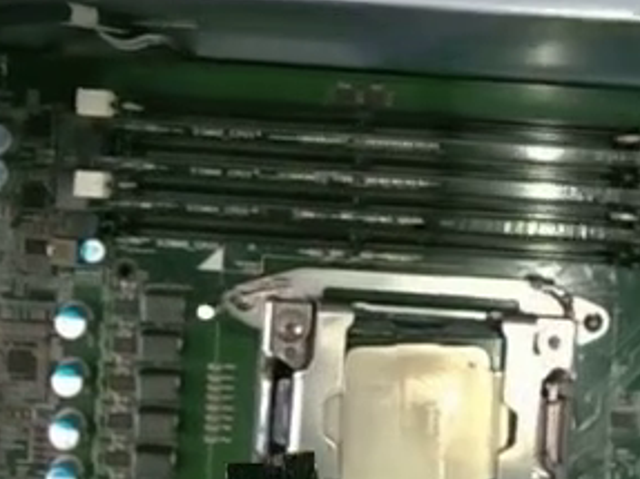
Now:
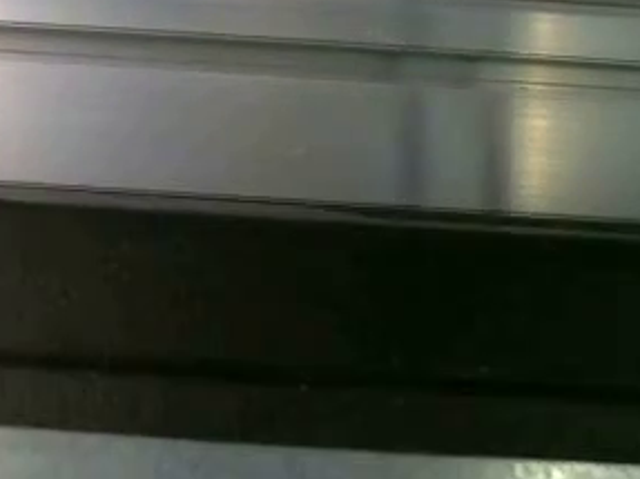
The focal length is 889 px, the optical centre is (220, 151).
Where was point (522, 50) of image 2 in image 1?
out of view
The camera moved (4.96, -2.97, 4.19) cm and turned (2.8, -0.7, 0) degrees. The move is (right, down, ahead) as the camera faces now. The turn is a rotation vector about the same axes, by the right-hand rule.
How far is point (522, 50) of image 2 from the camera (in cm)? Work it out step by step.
Same point in image 1: out of view, so can't triangulate
Estimated depth ≈ 22.9 cm
